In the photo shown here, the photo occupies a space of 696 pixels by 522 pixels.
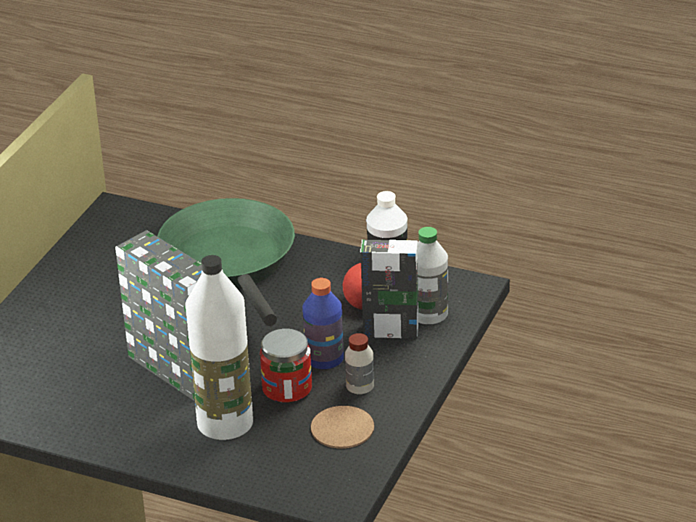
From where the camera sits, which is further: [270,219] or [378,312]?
[270,219]

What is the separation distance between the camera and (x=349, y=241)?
5279mm

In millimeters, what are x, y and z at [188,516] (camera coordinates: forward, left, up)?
(4455, 345, -552)

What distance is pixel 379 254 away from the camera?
331.6 cm

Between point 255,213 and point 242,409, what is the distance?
0.573m

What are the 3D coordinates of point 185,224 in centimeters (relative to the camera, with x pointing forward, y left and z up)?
(366.2, 28.7, 6.5)

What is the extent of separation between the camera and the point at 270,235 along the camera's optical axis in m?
3.658

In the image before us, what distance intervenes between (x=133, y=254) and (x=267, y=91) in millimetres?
2703

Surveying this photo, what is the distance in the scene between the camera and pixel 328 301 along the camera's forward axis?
3.293m

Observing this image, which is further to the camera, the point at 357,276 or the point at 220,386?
the point at 357,276

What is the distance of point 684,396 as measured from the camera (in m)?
4.732

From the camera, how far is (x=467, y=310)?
346.8cm

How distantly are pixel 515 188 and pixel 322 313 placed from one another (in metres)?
2.236

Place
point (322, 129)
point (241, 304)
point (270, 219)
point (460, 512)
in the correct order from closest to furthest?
point (241, 304), point (270, 219), point (460, 512), point (322, 129)

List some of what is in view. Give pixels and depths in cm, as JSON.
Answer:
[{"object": "bottle", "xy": [323, 325], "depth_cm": 330.0}]

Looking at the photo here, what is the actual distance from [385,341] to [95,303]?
1.668ft

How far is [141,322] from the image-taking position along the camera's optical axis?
130.27 inches

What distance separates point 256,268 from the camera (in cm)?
357.9
